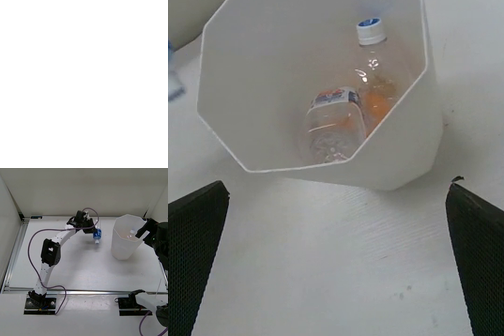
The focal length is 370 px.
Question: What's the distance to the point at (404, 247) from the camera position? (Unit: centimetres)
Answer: ~51.6 cm

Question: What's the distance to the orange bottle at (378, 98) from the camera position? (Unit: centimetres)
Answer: ~46.3 cm

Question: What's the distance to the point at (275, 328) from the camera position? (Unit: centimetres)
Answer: ~56.9 cm

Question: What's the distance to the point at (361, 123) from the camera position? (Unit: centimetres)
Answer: ~41.7 cm

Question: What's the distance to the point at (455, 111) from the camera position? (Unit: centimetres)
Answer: ~52.5 cm

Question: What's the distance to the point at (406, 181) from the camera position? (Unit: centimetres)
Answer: ~50.8 cm

